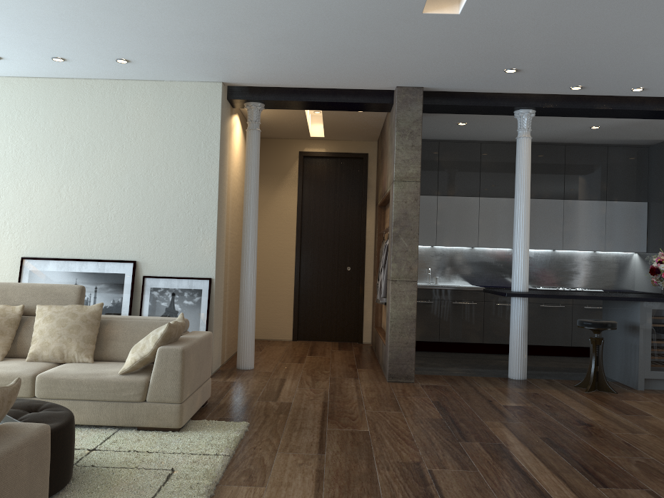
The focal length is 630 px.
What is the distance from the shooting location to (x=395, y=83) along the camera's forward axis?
6.33m

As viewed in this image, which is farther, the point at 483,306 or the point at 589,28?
the point at 483,306

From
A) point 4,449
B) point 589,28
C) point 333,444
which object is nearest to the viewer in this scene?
point 4,449

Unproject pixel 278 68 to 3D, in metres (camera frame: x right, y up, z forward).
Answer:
(-0.50, 1.70, 5.97)

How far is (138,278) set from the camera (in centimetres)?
643

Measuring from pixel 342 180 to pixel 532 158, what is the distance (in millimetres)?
2745

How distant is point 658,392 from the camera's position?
6333mm

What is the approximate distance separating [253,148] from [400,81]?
5.68ft

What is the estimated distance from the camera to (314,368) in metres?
7.03

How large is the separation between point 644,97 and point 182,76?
4799mm

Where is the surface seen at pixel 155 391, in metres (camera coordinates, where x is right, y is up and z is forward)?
(-1.18, -0.95, 4.20)

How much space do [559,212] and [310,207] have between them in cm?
358

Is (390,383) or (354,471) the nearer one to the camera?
(354,471)

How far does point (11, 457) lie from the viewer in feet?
6.42

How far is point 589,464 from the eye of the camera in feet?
12.9

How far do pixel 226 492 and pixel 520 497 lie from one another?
1519mm

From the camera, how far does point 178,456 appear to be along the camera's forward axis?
3.70 meters

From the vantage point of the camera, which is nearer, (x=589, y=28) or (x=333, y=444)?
(x=333, y=444)

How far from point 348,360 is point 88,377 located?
394 cm

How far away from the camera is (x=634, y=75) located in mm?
5868

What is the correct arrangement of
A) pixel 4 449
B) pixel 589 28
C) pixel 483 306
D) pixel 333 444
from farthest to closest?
pixel 483 306
pixel 589 28
pixel 333 444
pixel 4 449

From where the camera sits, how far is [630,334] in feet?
21.7

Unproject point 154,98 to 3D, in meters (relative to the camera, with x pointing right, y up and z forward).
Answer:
(-1.82, 1.54, 6.47)
